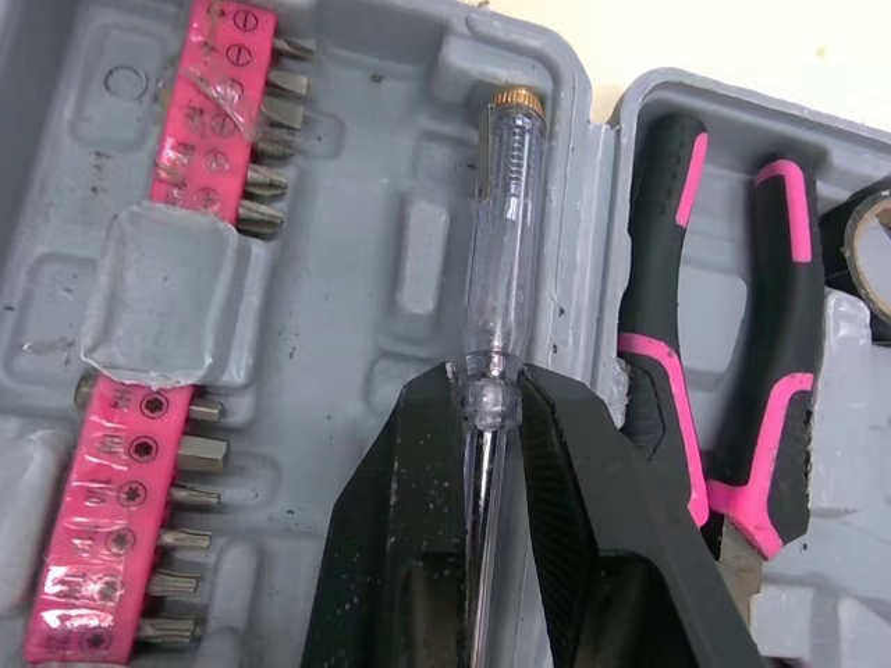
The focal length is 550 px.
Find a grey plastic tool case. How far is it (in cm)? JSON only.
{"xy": [364, 295], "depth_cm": 11.7}
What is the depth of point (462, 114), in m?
0.125
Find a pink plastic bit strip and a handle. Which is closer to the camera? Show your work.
Pink plastic bit strip: at (100, 555), depth ≈ 9.1 cm
Handle: at (762, 458), depth ≈ 12.0 cm
Compare the depths: 9.1 < 12.0
Closer to the camera: pink plastic bit strip
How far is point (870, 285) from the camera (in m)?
0.141
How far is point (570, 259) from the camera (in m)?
0.115
